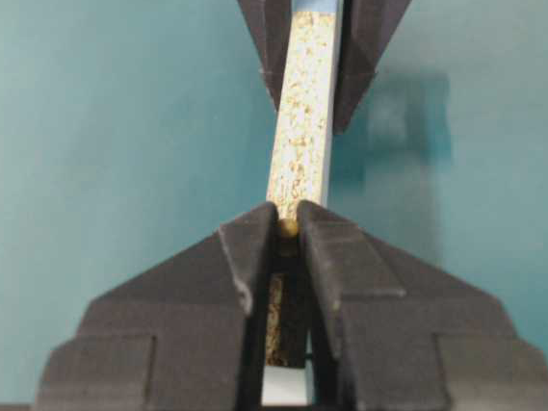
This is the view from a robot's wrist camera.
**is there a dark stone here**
no

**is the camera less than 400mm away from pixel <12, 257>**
yes

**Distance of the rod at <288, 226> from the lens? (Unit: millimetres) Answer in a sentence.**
I'd estimate 148mm.

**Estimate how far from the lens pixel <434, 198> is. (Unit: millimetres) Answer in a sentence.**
I'd estimate 186mm.

